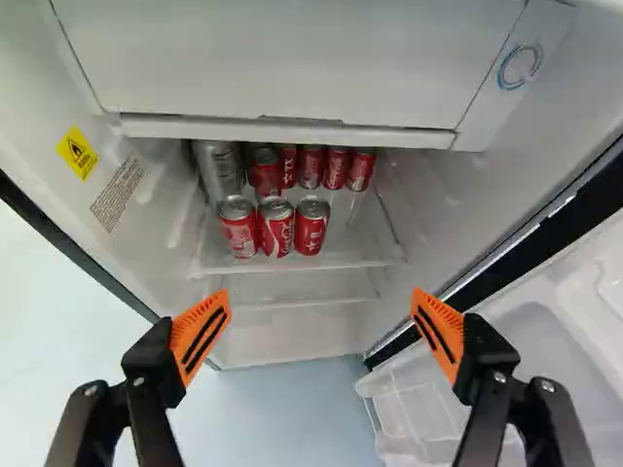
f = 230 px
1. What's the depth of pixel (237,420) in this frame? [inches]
Around 22.6 inches.
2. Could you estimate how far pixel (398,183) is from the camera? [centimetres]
It's roughly 47.4 centimetres from the lens.
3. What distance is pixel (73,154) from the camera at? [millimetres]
170 millimetres from the camera.
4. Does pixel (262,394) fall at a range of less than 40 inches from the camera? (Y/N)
Y
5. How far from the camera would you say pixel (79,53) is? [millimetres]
Its depth is about 151 millimetres.
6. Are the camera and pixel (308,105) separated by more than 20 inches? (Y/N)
N
